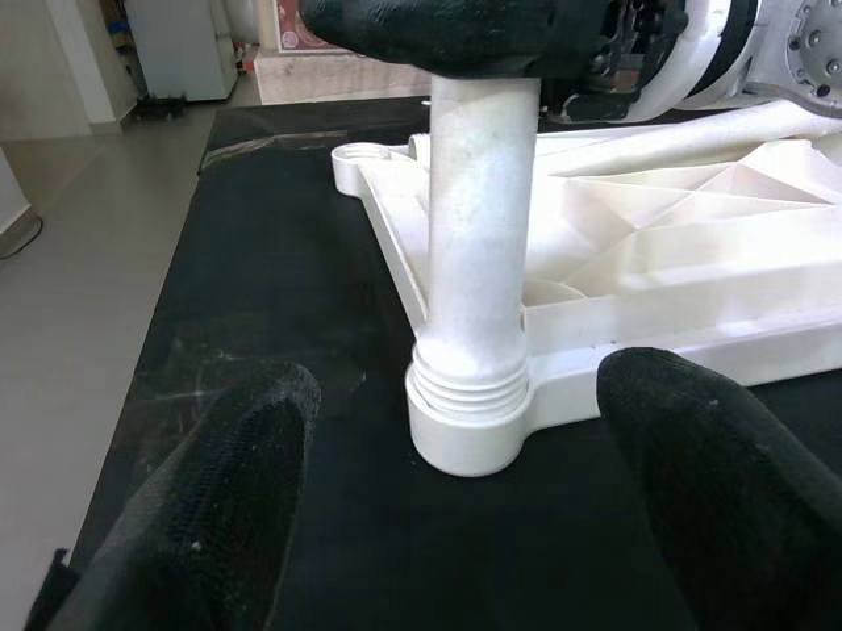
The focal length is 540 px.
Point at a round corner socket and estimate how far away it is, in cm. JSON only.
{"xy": [471, 447], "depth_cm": 24.4}
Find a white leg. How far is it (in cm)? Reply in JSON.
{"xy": [469, 391], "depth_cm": 23.9}
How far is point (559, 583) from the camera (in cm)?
21.0
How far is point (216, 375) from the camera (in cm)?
31.1
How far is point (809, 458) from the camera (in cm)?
6.4
